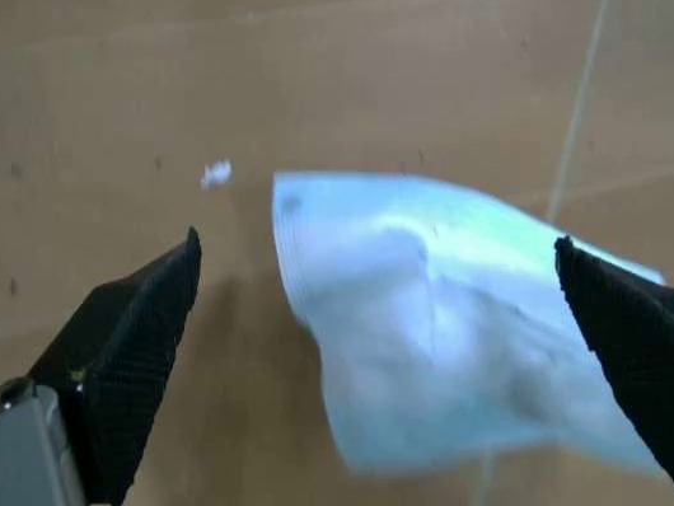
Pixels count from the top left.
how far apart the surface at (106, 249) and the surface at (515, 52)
0.259 m

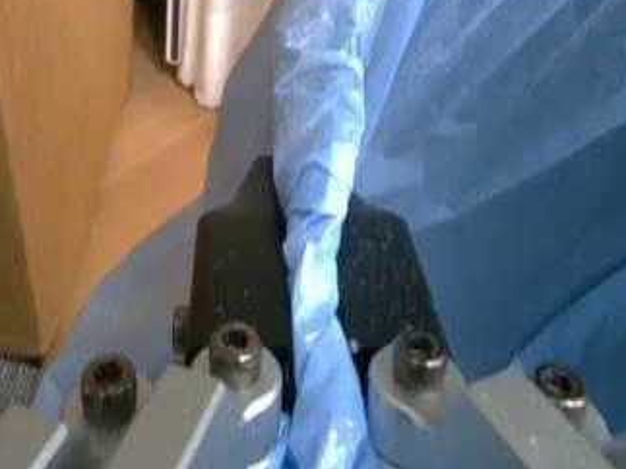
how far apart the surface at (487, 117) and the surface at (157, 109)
0.582 m

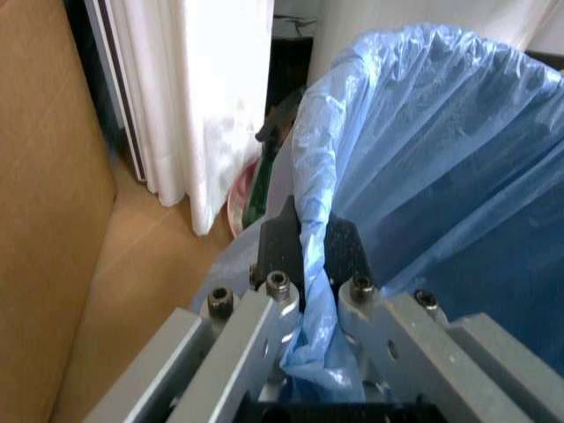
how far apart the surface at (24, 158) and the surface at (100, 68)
0.302 m

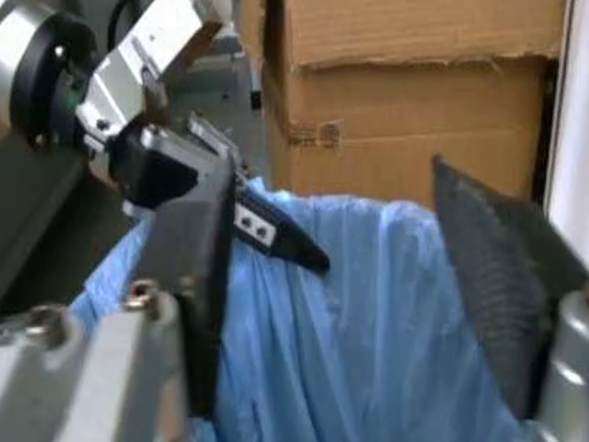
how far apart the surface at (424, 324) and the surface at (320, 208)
0.079 m

